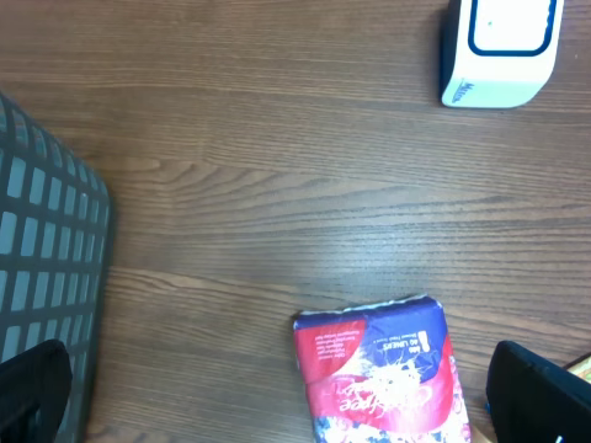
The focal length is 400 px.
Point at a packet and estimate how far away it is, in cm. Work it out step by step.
Pixel: (373, 350)
Endpoints: (305, 388), (455, 367)
Size in pixels = √((455 - 305)² + (388 - 367)²) = 151 px
Real size ≈ 13.0 cm
Distance from the camera = focal length × real size / size in pixels = 400 × 13.0 / 151 = 34.4 cm
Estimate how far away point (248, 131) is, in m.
0.45
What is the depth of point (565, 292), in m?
0.39
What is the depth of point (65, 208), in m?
0.32
